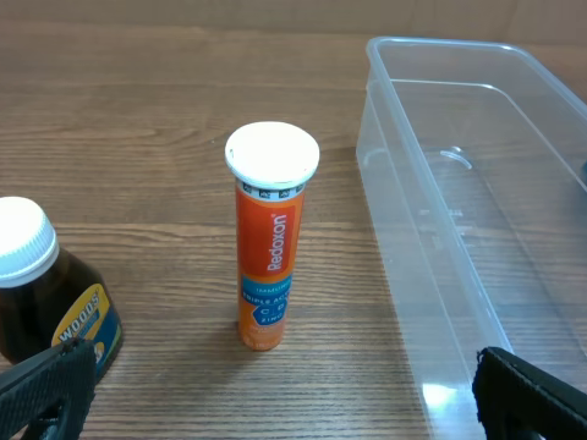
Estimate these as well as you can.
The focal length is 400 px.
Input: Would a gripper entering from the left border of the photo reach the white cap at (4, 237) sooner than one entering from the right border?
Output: Yes.
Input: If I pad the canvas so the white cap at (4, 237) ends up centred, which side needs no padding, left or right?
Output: Right.
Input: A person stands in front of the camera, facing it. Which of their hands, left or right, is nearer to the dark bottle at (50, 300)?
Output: Right.
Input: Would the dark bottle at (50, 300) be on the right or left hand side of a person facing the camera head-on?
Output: Right.
